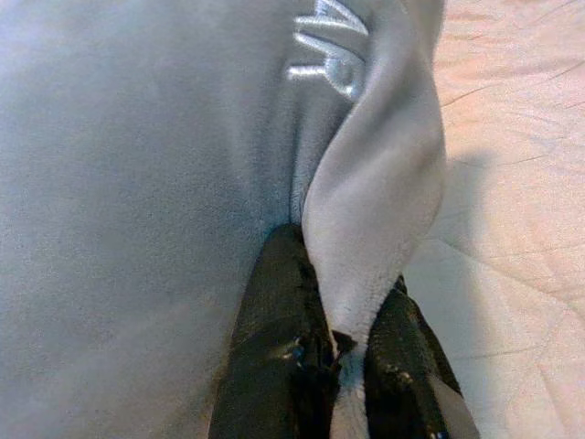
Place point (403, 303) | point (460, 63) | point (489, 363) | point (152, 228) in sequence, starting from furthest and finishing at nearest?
1. point (460, 63)
2. point (489, 363)
3. point (152, 228)
4. point (403, 303)

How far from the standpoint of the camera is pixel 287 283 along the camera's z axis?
67 millimetres

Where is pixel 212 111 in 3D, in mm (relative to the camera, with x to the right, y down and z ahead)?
(-20, -27, 93)

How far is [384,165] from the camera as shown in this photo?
0.269 feet

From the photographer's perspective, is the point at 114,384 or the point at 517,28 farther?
the point at 517,28

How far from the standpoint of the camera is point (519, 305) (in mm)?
252

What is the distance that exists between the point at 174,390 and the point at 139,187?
0.152 ft

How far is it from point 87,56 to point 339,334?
86mm

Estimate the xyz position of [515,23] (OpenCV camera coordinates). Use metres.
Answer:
(0.287, -0.252, 0.477)

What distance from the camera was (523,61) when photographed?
1.347ft

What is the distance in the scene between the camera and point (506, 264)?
271 mm

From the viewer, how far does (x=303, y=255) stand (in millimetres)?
77

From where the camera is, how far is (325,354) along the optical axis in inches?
2.31

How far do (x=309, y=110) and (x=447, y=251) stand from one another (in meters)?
0.24

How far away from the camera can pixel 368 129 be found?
86mm

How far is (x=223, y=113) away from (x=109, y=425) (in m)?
0.07

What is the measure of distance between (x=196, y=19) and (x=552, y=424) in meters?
0.26

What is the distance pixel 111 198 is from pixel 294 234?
0.142 ft

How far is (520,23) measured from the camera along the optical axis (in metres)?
0.47

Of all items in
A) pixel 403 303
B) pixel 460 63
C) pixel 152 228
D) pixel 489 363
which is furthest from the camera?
pixel 460 63

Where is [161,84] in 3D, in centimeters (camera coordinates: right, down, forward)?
(-3.2, -3.3, 9.1)

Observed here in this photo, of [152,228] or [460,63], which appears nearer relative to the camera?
[152,228]

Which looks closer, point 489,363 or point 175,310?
point 175,310
